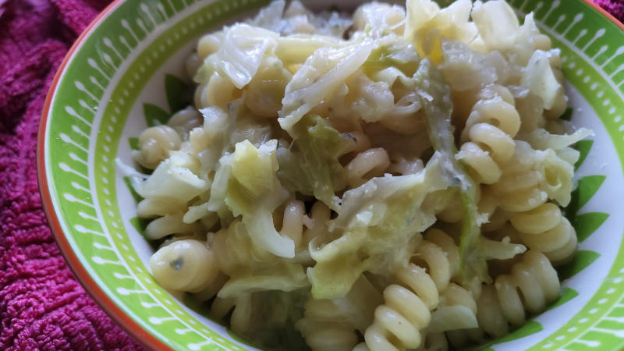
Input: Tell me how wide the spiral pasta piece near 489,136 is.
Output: Best guess: 1.6 cm.
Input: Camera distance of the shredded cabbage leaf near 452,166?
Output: 26.8 cm, roughly.
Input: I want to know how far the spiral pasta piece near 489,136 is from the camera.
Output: It's roughly 26.7 cm from the lens.
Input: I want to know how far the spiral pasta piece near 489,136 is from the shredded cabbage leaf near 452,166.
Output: Approximately 1.4 cm.
